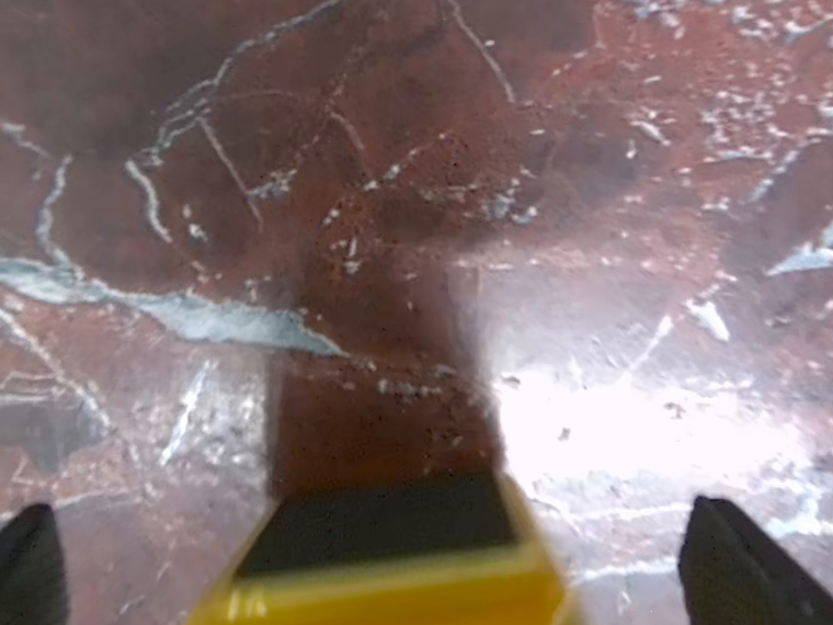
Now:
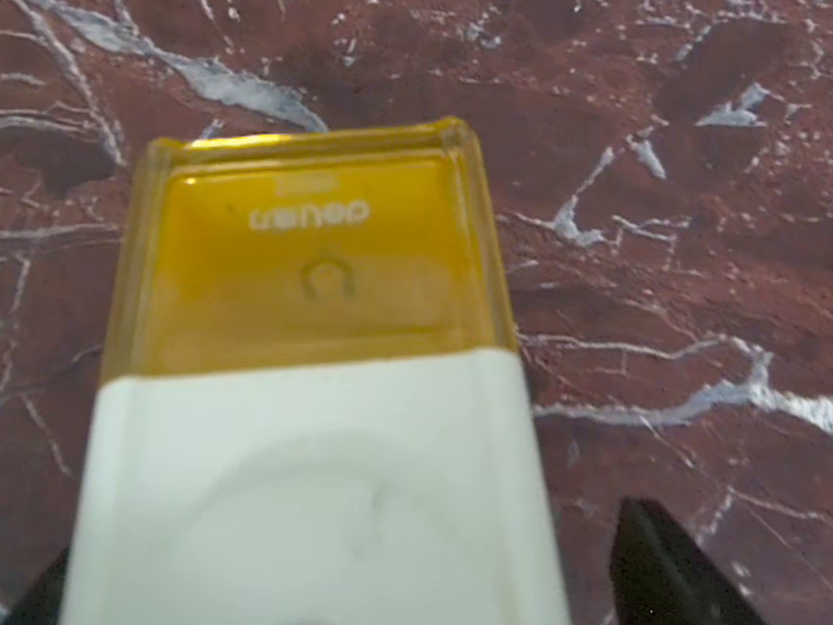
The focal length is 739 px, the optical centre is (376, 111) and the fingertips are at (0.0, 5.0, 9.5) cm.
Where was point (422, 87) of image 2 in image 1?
[445, 283]
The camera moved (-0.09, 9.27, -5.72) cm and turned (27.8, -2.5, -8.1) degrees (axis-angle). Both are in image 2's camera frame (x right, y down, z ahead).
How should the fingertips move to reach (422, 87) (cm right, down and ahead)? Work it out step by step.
Same point in image 1: (445, 283)
Lens distortion: small
With the camera's turn undone = (445, 283) rotated by (-27.8, 2.5, 8.1) degrees = (440, 767)
Parallax in y = 767 - 87 = 680 px
Pixels from centre = 767 - 111 = 656 px
Depth = (focal length * move down - pixels from centre * move ahead) / parallax = (739 * 9.27 - 656 * (-5.72)) / 680 = (6850.53 - (-3752.32)) / 680 = 10602.85 / 680 = 15.6 cm
Right of the camera = (x - centre x) * depth / focal length = (422 - 376) * 15.6 / 739 = 1.0 cm
Down from the camera = (y - centre y) * depth / focal length = (87 - 111) * 15.6 / 739 = -0.5 cm
From the fingertips = (right, down, depth) - fingertips = (1.0, -0.5, 15.6) - (0.0, 5.0, 9.5) = (1.0, -5.5, 6.1) cm
Between the fingers? no
